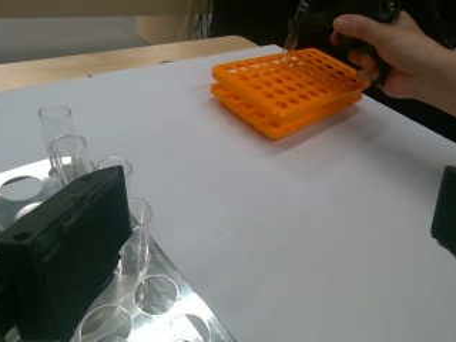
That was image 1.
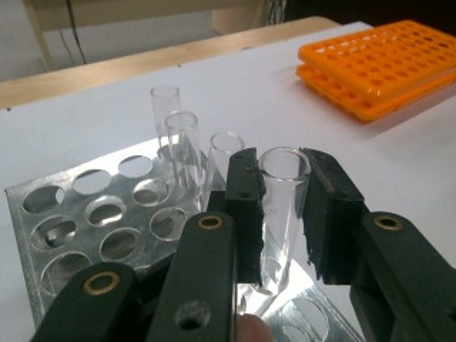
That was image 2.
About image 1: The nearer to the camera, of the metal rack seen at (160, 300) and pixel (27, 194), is the metal rack seen at (160, 300).
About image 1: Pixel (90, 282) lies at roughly 7.3 centimeters from the camera.
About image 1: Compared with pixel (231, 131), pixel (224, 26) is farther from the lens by 107.0 centimeters.
